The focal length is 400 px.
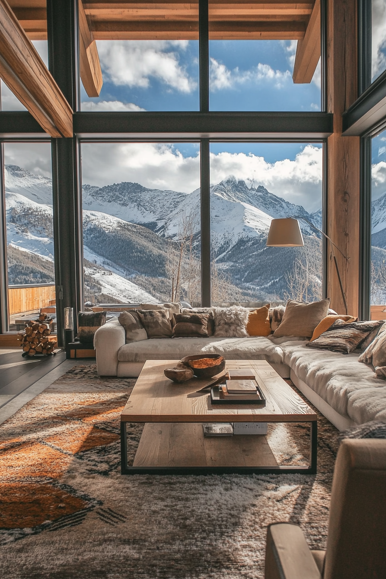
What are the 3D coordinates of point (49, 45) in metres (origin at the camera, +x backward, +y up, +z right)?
(-5.51, 3.37, -1.98)

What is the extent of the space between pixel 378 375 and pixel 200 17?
5.45 meters

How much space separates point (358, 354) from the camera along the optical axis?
3487mm

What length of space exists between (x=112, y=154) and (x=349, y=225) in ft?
11.6

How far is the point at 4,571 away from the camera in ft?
4.80

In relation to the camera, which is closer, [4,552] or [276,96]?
[4,552]

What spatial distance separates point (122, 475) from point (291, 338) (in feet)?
8.85

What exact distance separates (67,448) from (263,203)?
14.9ft

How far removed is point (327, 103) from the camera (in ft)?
18.5

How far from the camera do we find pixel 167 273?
5961mm

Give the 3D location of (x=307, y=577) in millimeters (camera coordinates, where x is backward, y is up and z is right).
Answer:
(-812, -587, 234)

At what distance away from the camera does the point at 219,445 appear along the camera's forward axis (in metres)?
2.42

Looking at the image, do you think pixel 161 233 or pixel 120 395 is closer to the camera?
pixel 120 395

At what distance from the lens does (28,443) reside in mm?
2576

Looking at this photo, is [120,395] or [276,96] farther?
[276,96]

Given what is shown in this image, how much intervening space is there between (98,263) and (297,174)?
10.6 ft

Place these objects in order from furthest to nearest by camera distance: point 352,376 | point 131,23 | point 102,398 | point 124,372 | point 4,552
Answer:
point 131,23 → point 124,372 → point 102,398 → point 352,376 → point 4,552

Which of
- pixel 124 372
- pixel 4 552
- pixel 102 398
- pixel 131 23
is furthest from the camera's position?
pixel 131 23

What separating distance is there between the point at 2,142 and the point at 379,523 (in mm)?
6566

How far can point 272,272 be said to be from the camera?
233 inches

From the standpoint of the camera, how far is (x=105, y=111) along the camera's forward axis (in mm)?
5619

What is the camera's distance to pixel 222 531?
5.51 feet

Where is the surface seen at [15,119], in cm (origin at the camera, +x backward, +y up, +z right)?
(-558, 238, -249)
